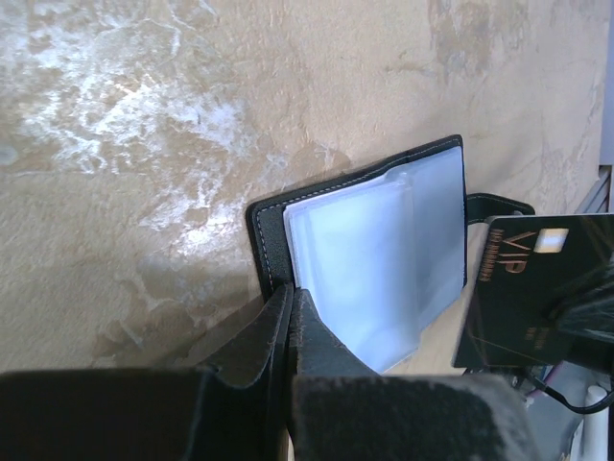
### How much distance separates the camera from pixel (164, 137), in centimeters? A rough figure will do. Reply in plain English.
The estimated depth of pixel (164, 137) from the camera is 11 cm.

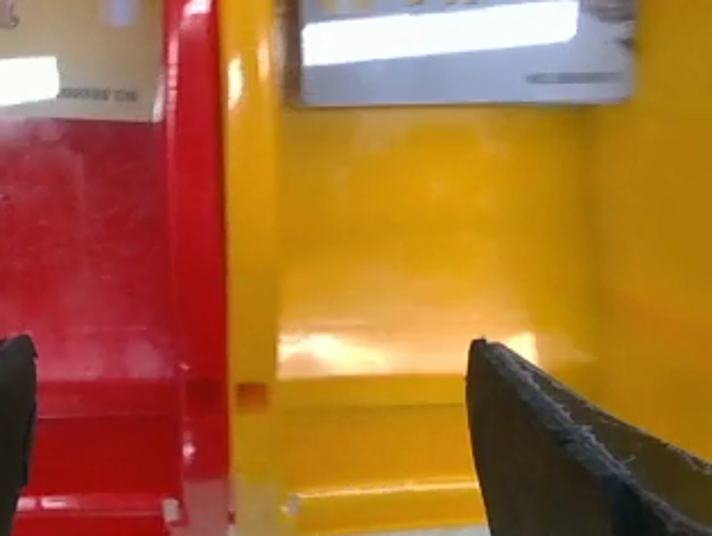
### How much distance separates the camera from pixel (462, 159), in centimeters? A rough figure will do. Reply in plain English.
The estimated depth of pixel (462, 159) from the camera is 25 cm.

